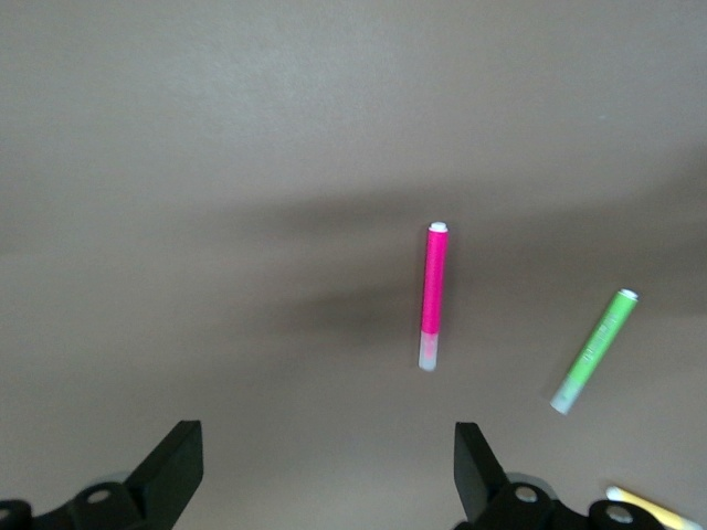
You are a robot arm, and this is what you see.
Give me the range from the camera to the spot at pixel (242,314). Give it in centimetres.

36.4

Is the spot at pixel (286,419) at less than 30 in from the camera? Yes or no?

Yes

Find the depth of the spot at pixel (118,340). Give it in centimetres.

36.1

